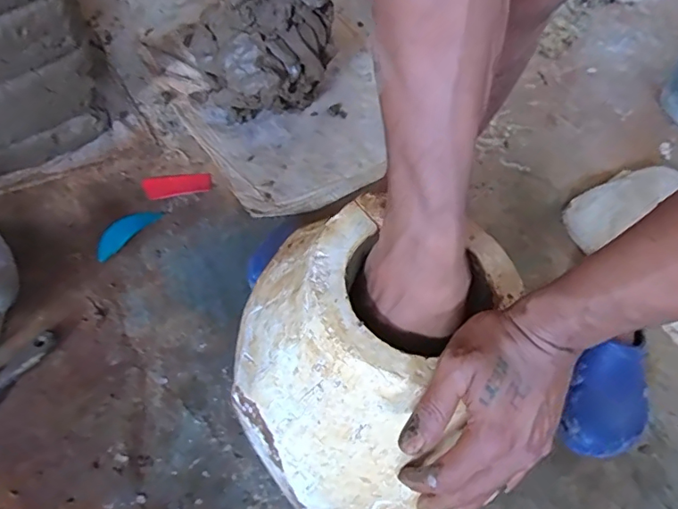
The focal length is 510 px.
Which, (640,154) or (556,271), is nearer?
(556,271)

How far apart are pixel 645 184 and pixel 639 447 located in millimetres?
459

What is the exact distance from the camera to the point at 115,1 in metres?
1.103

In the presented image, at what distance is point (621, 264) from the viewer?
0.281 meters

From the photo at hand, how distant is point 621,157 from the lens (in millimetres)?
992

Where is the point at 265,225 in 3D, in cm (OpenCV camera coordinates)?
(-11.9, -4.7, 81.9)

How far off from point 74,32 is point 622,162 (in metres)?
0.957

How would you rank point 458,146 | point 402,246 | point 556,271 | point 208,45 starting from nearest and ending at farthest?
1. point 458,146
2. point 402,246
3. point 556,271
4. point 208,45

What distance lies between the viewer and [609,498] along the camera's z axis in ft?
2.169

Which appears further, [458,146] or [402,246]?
[402,246]

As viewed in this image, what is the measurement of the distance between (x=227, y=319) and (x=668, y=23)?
1.337 metres

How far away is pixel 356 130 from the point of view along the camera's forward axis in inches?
38.01

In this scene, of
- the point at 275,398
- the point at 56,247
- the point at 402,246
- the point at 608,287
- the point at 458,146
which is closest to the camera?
the point at 608,287

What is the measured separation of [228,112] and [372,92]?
11.28 inches

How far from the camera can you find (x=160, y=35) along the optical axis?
3.440 ft

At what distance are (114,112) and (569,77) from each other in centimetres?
92.7

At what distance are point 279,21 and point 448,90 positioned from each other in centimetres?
59.8

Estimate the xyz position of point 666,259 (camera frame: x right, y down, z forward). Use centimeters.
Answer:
(15.8, 0.2, 26.0)

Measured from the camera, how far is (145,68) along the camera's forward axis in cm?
99.4

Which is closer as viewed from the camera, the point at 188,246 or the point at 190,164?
the point at 188,246

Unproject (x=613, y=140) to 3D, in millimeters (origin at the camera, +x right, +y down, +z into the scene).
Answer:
(528, -220, 1026)

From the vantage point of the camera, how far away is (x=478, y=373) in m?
0.330

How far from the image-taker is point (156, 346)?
2.258ft
